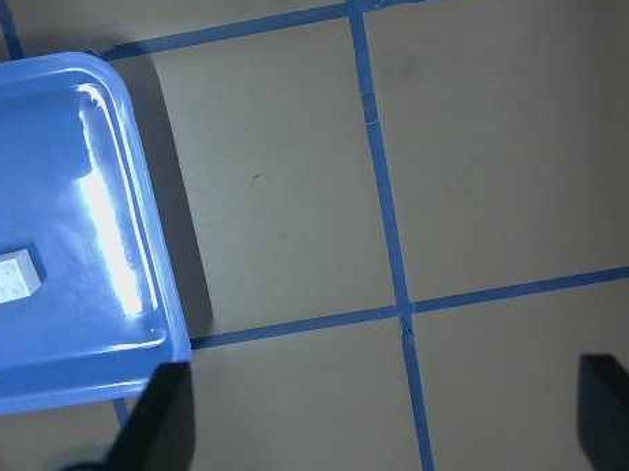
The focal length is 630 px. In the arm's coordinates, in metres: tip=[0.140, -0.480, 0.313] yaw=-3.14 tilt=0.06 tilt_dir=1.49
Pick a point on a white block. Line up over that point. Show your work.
White block: pixel (6, 279)
Going straight down, the gripper lands at: (353, 146)
Gap right in the image ≈ -0.263 m
Gap up in the image ≈ -0.094 m
Image right, in the arm's axes = (cos(yaw), sin(yaw)) = (cos(-3.14), sin(-3.14)) = (-1.000, -0.002)
Image up, in the arm's axes = (-sin(yaw), cos(yaw)) = (0.002, -1.000)
Move = gap right × image right + gap up × image up = -0.263 × (-1.000, -0.002) + (-0.094) × (0.002, -1.000) = (0.263, 0.095) m
Target = tip + move = (0.140, -0.480) + (0.263, 0.095) = (0.403, -0.385) m
Length of the move = √(0.263² + 0.095²) = 0.280 m
Lined up to begin with (within 0.02 m)? 0.280 ≥ 0.02, so no
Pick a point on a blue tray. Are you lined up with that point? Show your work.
Blue tray: pixel (21, 156)
Going straight down, the gripper lands at: (353, 146)
Gap right in the image ≈ -0.249 m
Gap up in the image ≈ -0.003 m
Image right, in the arm's axes = (cos(yaw), sin(yaw)) = (cos(-3.14), sin(-3.14)) = (-1.000, -0.002)
Image up, in the arm's axes = (-sin(yaw), cos(yaw)) = (0.002, -1.000)
Move = gap right × image right + gap up × image up = -0.249 × (-1.000, -0.002) + (-0.003) × (0.002, -1.000) = (0.249, 0.003) m
Target = tip + move = (0.140, -0.480) + (0.249, 0.003) = (0.389, -0.477) m
Length of the move = √(0.249² + 0.003²) = 0.249 m
Lined up (within 0.02 m)? 0.249 ≥ 0.02, so no
